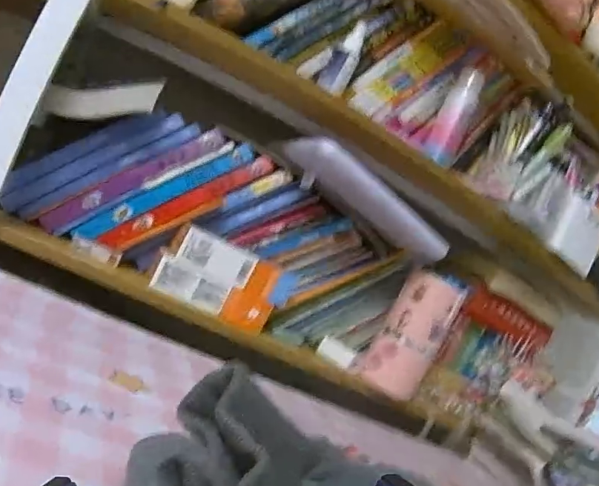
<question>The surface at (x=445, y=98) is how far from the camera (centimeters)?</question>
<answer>Roughly 72.6 cm.</answer>
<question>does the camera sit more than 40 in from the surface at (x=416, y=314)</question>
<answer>Nope.</answer>
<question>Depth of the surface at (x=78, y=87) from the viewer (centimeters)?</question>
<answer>Maybe 54.8 cm.</answer>
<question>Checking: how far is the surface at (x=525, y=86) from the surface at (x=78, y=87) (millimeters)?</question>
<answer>Around 625 mm.</answer>
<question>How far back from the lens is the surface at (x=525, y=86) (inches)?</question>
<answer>I'd say 30.7 in.</answer>
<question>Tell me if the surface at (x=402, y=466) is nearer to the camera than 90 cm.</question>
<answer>Yep.</answer>
